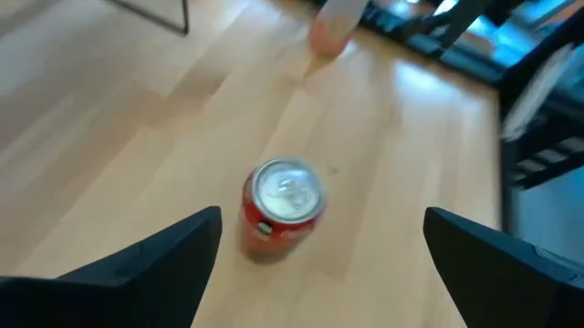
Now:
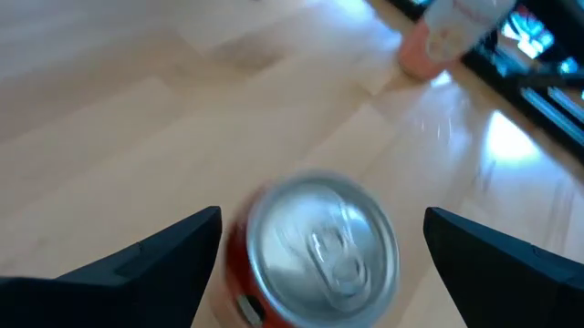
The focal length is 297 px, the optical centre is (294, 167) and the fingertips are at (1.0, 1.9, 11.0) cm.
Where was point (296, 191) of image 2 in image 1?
[267, 171]
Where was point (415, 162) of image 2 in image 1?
[345, 120]
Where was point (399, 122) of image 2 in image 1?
[325, 95]
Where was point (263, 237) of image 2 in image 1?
[260, 195]
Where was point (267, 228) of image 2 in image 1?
[260, 192]
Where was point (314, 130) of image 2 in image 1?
[266, 123]
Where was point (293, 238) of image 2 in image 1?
[271, 191]
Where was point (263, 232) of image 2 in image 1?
[259, 194]
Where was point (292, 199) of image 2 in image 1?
[267, 176]
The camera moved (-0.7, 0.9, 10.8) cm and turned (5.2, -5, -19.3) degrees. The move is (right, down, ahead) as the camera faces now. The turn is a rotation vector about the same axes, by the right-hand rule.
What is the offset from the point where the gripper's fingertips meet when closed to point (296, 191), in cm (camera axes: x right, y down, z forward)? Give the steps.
Same point in image 1: (267, 171)
Lens distortion: small, but the point shifts too little to triangulate reliably
Depth by eye: about 10.9 cm
Right of the camera = (x - centre x) * depth / focal length = (296 - 294) * 10.9 / 297 = 0.1 cm
Down from the camera = (y - centre y) * depth / focal length = (191 - 167) * 10.9 / 297 = 0.9 cm
Offset = (right, down, depth) - fingertips = (0.1, 0.9, 10.9) - (1.0, 1.9, 11.0) = (-0.9, -1.0, -0.1) cm
Is that point where the fingertips would close? yes
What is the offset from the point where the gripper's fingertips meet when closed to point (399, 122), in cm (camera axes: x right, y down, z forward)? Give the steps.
Same point in image 1: (325, 95)
Lens distortion: small
With the camera's turn undone = (325, 95) rotated by (-5.2, 5, 19.3) degrees = (368, 140)
Disparity in x = 368 - 399 = -31 px
Pixels from centre = 368 - 294 = 74 px
Depth = (focal length * move right - pixels from centre * move ahead) / disparity = (297 * (-0.7) - 74 * 10.8) / (-31) = (-207.9 - 799.2) / (-31) = -1007.1 / (-31) = 32.5 cm
Right of the camera = (x - centre x) * depth / focal length = (399 - 294) * 32.5 / 297 = 11.5 cm
Down from the camera = (y - centre y) * depth / focal length = (122 - 167) * 32.5 / 297 = -4.9 cm
Offset = (right, down, depth) - fingertips = (11.5, -4.9, 32.5) - (1.0, 1.9, 11.0) = (10.5, -6.8, 21.5) cm
Is that point where the fingertips would close? no
